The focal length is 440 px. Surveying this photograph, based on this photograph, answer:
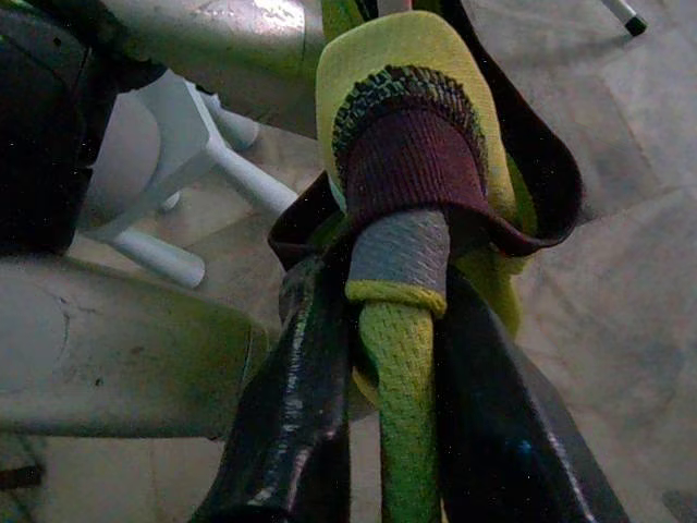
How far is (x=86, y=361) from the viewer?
0.662 feet

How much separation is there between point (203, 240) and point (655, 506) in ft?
3.00

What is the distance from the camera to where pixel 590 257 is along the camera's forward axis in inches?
27.85

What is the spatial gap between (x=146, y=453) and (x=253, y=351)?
33.45 inches

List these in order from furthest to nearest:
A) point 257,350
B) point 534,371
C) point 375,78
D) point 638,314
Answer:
point 638,314 → point 257,350 → point 375,78 → point 534,371

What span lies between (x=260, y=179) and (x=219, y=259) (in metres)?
0.25

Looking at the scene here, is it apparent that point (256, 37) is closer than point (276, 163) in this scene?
Yes

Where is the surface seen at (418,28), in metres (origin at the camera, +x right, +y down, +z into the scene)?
(0.013, -0.043, 0.084)

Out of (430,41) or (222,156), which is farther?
(222,156)

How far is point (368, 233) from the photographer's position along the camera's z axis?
0.236 ft

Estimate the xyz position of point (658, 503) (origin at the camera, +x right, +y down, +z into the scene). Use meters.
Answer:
(0.411, 0.328, 0.585)

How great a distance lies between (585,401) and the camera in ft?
2.13

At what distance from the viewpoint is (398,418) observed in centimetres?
6.4

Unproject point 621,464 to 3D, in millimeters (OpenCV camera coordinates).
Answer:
(380, 290, 611)

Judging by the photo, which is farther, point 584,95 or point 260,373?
point 584,95

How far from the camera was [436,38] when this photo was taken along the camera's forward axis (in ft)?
0.27

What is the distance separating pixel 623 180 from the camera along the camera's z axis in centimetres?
73.0

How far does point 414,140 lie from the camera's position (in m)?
0.08

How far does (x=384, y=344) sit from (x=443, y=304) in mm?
11

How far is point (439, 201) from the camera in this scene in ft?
0.23

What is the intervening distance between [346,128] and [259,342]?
0.21 metres

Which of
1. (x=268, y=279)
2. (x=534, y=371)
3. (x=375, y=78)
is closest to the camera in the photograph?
(x=534, y=371)

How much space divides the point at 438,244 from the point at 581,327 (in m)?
0.71
